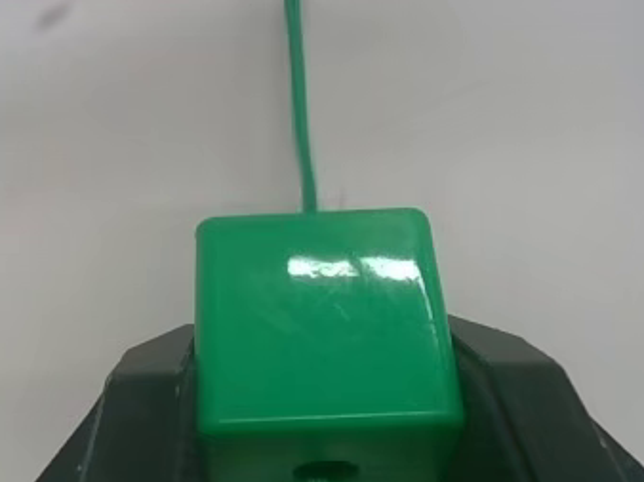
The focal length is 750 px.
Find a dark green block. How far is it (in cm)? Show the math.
Position in the image: (322, 349)
Edge pixels: (199, 371), (452, 361)
Size in pixels = sqrt((452 - 199)**2 + (371 - 361)**2) = 253 px
Physical size ~ 2.7 cm
Depth = focal length * physical size / size in pixels = 750 * 2.7 / 253 = 8.0 cm
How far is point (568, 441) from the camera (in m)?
0.066
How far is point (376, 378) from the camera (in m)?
0.079
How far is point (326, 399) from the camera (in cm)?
7.8
